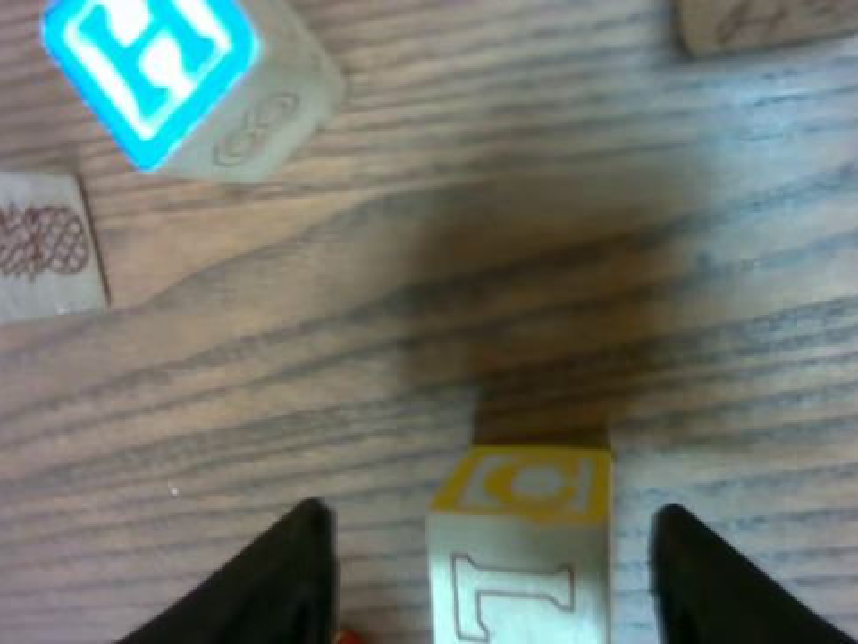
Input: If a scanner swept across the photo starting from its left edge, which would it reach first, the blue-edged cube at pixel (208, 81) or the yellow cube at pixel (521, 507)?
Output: the blue-edged cube
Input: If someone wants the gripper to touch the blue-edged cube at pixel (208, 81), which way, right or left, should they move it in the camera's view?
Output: left
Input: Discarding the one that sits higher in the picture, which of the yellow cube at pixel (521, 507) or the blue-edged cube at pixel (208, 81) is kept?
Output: the yellow cube
